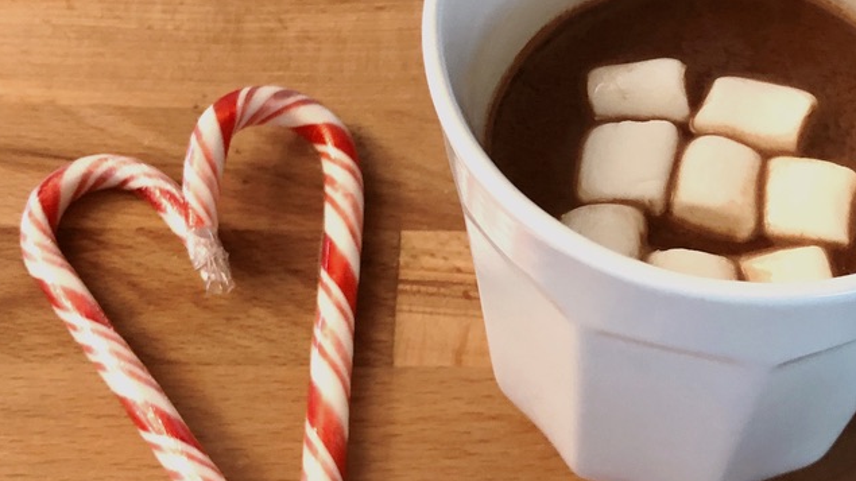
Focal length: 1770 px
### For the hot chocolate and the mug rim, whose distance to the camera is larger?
the hot chocolate

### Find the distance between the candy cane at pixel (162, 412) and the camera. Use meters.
0.312 m

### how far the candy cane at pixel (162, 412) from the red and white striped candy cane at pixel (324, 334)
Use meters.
0.032 m

